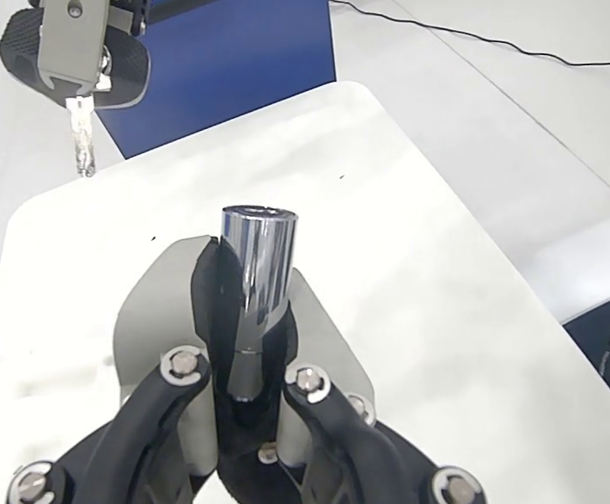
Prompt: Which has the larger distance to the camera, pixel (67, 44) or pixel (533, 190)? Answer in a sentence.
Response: Pixel (533, 190) is the farther one.

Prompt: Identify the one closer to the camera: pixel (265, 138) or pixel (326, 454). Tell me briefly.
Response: Closer: pixel (326, 454)

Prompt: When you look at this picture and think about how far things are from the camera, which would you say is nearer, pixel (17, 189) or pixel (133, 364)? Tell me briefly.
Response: Going with pixel (133, 364).

